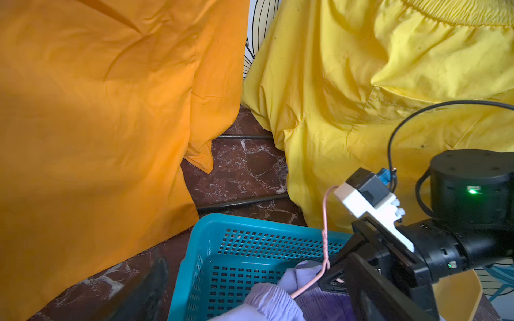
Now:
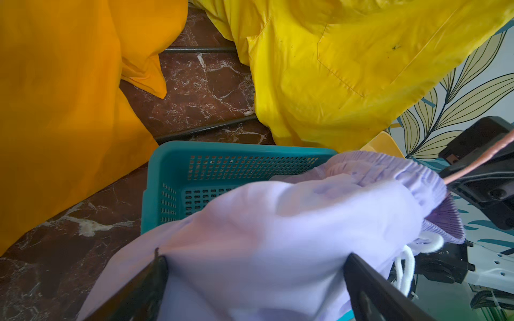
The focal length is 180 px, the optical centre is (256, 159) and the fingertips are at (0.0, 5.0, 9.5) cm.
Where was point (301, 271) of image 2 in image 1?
out of view
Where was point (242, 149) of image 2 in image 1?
[275, 227]
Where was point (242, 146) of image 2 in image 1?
[275, 225]
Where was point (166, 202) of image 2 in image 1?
[197, 276]
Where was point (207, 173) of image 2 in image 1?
[238, 248]
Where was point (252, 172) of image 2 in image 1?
[281, 254]
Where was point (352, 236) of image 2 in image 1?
out of view
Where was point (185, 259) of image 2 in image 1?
out of view
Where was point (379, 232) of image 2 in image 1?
out of view
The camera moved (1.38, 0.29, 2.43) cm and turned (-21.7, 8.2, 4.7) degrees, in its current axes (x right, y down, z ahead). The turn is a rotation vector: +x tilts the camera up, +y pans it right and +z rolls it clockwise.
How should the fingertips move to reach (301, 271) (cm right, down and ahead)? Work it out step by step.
Match in image 1: out of view, so can't triangulate
Estimated depth: about 8.7 cm
Right of the camera: about 2.2 cm
Down from the camera: about 5.1 cm
From the fingertips = (right, down, depth) - fingertips = (2.2, 5.1, 8.7) - (0.0, 5.0, 9.5) = (2.2, 0.1, -0.8) cm
Between the fingers? maybe
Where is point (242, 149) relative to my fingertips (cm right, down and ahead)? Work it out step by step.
Match in image 1: (275, 227)
Lens distortion: small
Without the rotation = (275, 227) rotated by (21.7, -8.2, -4.7) degrees = (251, 155)
Shift in x = 251 - 242 = 9 px, too small to triangulate
Estimated depth: about 28.2 cm
Right of the camera = (x - centre x) * depth / focal length = (242 - 256) * 28.2 / 180 = -2.2 cm
Down from the camera = (y - centre y) * depth / focal length = (149 - 159) * 28.2 / 180 = -1.6 cm
From the fingertips = (right, down, depth) - fingertips = (-2.2, -1.6, 28.2) - (0.0, 5.0, 9.5) = (-2.2, -6.6, 18.7) cm
Between the fingers? no
